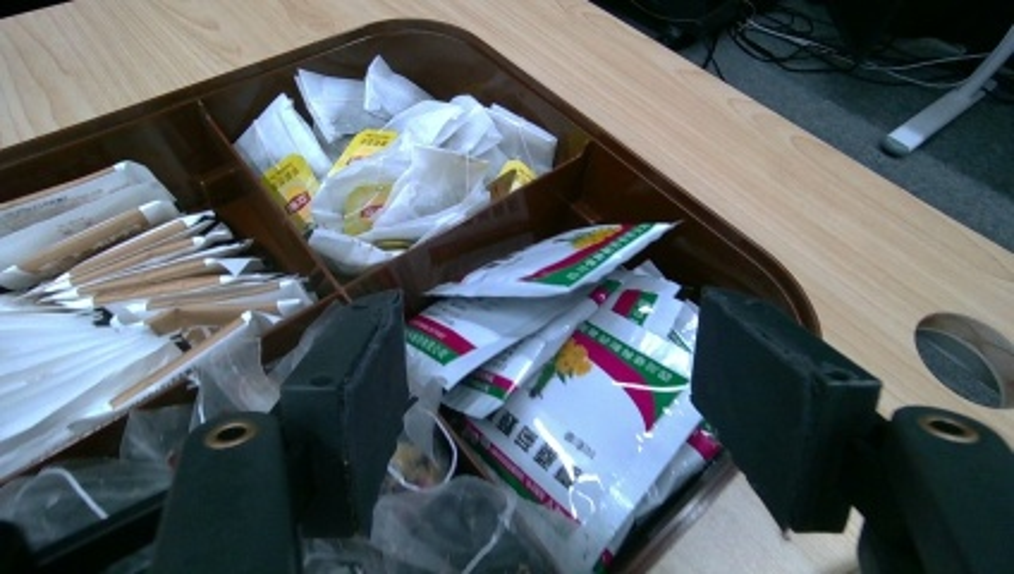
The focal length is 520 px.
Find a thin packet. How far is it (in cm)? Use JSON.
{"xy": [565, 264], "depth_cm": 19.7}
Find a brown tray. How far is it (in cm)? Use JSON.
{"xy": [178, 130], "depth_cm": 22.9}
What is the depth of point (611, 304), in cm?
19.7
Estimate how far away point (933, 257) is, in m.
0.28
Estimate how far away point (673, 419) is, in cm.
16.3
